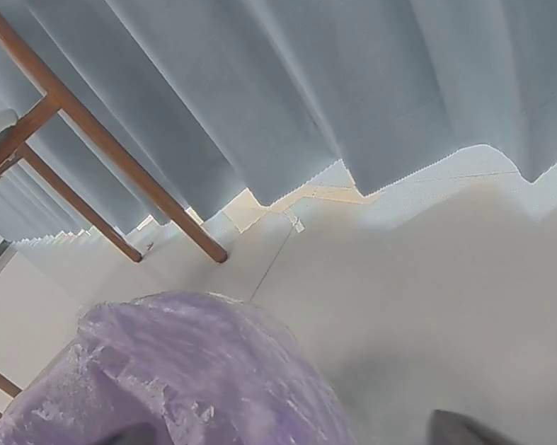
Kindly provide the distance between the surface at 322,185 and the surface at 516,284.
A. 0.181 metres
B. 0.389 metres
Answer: B. 0.389 metres
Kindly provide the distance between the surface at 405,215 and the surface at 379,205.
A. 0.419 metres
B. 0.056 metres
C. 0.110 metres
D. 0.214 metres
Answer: B. 0.056 metres
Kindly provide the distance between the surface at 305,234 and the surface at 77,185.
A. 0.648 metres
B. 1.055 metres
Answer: A. 0.648 metres
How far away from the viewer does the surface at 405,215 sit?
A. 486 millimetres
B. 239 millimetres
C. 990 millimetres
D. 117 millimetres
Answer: A. 486 millimetres
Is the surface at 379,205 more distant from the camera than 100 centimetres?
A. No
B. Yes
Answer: A. No
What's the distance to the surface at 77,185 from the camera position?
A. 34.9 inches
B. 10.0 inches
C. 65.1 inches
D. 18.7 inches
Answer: A. 34.9 inches
